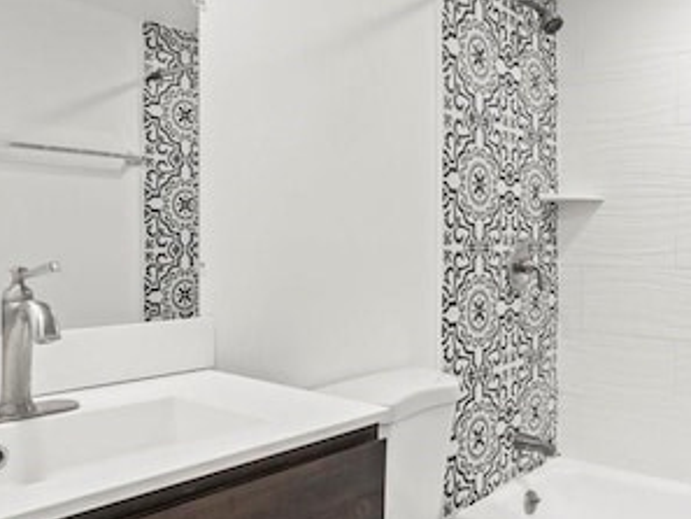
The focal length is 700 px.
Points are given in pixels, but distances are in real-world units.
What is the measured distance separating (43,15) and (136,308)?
55 centimetres

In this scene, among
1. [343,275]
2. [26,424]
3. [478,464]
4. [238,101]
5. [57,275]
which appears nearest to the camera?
[26,424]

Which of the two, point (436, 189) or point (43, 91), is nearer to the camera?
point (43, 91)

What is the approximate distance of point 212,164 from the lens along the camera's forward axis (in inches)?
59.8

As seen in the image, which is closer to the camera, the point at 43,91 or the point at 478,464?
the point at 43,91

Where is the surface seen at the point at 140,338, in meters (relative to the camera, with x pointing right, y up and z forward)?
(-0.39, -0.15, 1.40)

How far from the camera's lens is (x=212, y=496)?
881 mm

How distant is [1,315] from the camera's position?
1207mm

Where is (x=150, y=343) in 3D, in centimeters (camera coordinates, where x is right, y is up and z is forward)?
(-37, -16, 142)

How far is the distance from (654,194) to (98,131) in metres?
1.95

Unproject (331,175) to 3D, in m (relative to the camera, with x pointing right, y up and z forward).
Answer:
(-0.03, 0.22, 1.81)

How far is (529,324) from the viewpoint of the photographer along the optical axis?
2.56m

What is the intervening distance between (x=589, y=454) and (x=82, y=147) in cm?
218

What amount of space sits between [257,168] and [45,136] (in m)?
0.46

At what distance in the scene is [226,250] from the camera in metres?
1.56

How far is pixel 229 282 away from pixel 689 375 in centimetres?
175

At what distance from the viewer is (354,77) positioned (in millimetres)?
1872

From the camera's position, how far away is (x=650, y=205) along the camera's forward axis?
97.4 inches

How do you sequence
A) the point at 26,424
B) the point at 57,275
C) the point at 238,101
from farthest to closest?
the point at 238,101 → the point at 57,275 → the point at 26,424

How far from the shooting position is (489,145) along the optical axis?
92.5 inches

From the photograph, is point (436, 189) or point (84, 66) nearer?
point (84, 66)

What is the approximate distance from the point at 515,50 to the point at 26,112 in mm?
1762

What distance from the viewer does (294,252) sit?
1712 millimetres
